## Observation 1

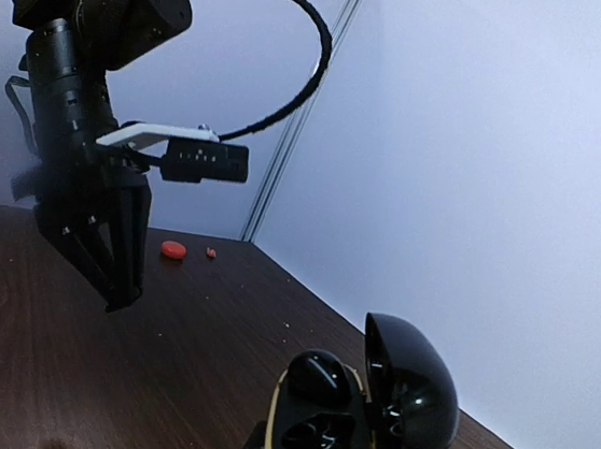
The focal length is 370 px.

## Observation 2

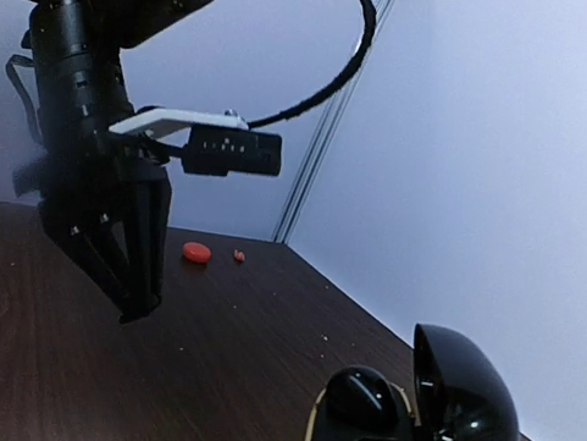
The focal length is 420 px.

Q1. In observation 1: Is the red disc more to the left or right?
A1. left

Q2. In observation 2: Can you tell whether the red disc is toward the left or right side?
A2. left

